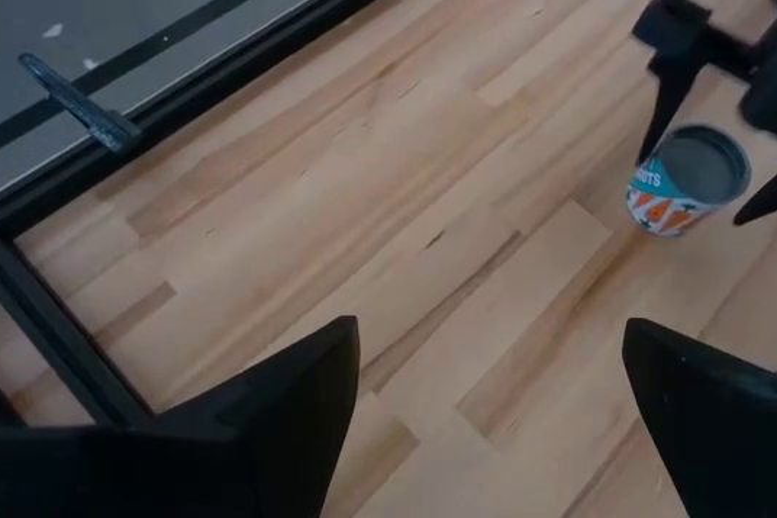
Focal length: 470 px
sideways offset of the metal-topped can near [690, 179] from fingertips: Right: 6 in.
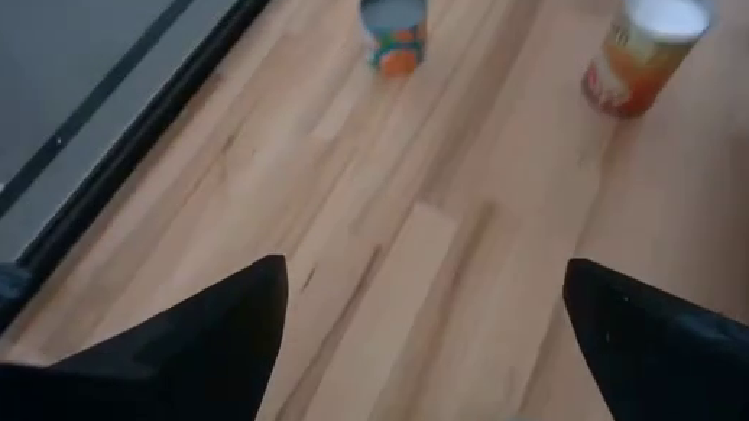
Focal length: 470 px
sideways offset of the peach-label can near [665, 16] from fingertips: Right: 8 in.
